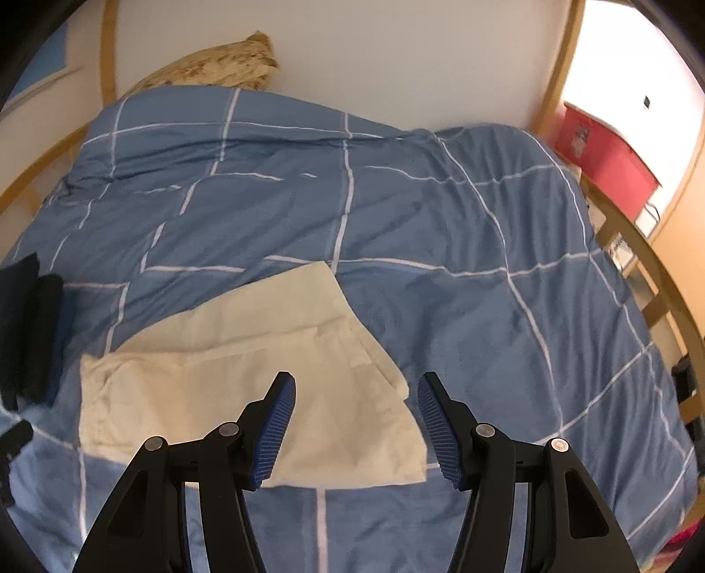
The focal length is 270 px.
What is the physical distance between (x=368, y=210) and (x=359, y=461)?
15.02 inches

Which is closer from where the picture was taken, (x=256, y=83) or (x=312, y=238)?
(x=312, y=238)

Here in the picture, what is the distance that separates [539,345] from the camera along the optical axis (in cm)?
34.3

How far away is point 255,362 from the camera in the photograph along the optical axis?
28.1cm

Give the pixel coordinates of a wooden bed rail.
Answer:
(639, 247)

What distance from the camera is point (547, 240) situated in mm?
480

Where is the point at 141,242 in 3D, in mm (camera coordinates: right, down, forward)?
(-353, -100, 336)

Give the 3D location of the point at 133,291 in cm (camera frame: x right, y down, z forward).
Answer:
(-32.0, -1.6, 29.4)

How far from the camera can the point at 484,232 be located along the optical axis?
488mm

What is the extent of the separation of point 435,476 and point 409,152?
754 mm

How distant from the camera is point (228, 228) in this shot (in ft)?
1.22

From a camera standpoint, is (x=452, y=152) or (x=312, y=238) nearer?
(x=312, y=238)

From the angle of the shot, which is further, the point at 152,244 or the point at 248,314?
the point at 152,244

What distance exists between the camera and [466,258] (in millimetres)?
444

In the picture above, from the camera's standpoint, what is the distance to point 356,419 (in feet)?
0.83

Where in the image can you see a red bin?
(608, 154)

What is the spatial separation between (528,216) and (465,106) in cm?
57.5

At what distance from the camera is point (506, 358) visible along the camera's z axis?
330mm

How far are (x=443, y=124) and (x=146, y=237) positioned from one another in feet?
3.27
